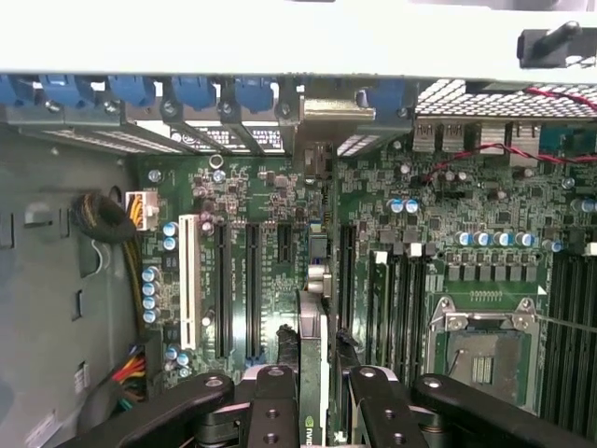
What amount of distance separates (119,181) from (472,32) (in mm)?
206

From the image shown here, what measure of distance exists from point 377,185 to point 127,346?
19.3cm

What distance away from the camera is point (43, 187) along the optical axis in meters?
0.16

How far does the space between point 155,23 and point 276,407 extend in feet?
0.30

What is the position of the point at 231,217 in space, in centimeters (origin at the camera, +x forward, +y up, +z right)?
(24.0, 0.7, -4.3)

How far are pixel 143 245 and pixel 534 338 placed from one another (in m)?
0.27

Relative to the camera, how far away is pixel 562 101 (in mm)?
162

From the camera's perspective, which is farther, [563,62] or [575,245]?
[575,245]

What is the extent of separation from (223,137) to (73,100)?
0.205 ft

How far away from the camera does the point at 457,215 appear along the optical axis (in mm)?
241

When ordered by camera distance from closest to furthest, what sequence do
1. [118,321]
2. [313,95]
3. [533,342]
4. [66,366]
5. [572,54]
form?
[572,54], [313,95], [66,366], [118,321], [533,342]

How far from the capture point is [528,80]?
8.9cm

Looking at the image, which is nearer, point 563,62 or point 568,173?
point 563,62

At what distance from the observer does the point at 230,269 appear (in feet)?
0.80

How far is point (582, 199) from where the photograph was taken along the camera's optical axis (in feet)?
0.79

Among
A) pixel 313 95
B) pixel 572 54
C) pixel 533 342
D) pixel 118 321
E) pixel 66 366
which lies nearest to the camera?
pixel 572 54

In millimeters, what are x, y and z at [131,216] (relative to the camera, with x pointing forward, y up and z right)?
(206, 7, -93)

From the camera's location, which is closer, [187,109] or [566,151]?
[187,109]

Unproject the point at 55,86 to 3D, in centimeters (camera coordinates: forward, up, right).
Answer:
(11.4, 4.4, -7.6)

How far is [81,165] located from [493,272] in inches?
9.92

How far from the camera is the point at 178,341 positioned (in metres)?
0.24

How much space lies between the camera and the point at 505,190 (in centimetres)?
24.0

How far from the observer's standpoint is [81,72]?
86 mm
